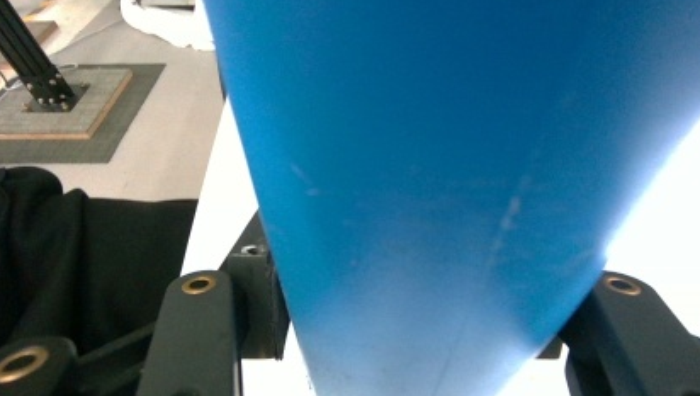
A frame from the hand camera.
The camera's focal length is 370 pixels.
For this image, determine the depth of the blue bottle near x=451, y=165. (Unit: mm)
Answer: approx. 40mm
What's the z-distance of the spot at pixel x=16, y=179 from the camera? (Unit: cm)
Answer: approx. 35.7cm
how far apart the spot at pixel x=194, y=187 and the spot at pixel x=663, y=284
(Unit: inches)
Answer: approx. 44.7in
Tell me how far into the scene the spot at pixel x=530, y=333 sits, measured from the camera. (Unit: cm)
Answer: approx. 6.7cm
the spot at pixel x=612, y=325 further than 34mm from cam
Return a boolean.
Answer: true
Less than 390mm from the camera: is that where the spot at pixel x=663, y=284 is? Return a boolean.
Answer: true
